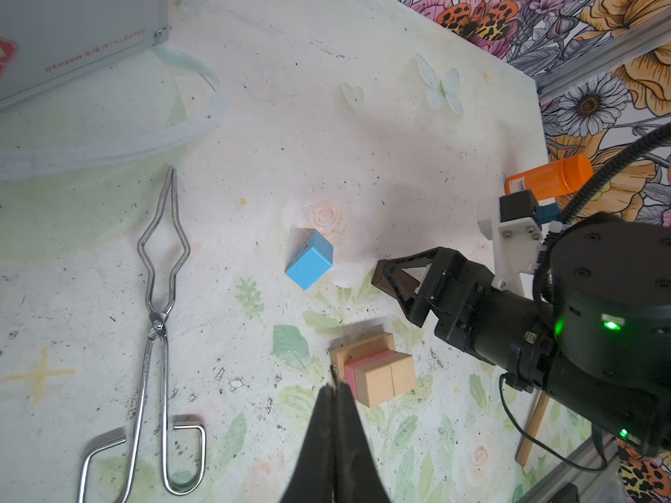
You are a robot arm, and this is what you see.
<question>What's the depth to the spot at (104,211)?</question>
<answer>Roughly 21.2 centimeters.</answer>
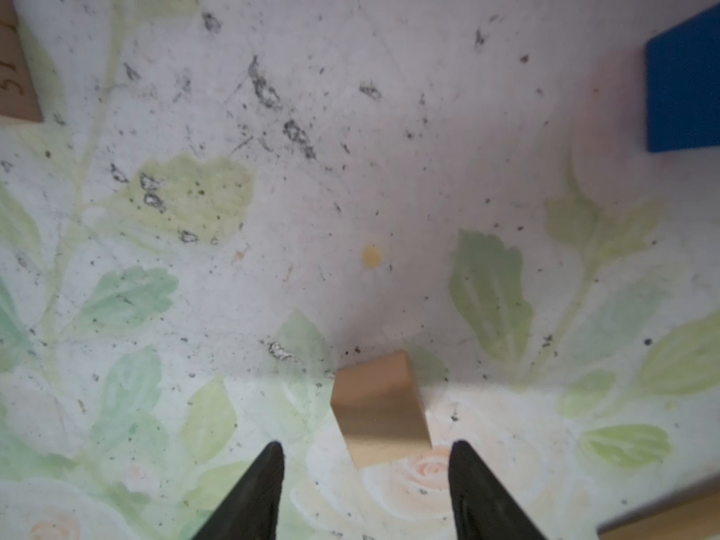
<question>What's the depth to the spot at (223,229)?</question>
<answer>Roughly 11.0 centimeters.</answer>
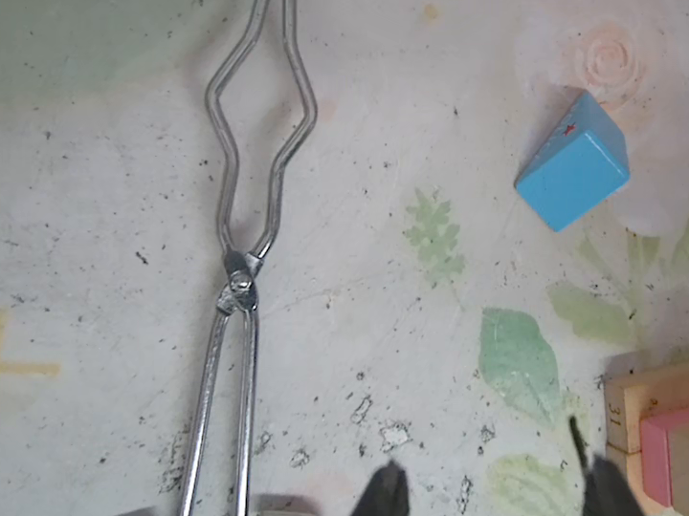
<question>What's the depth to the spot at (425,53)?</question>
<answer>Roughly 24.6 centimeters.</answer>
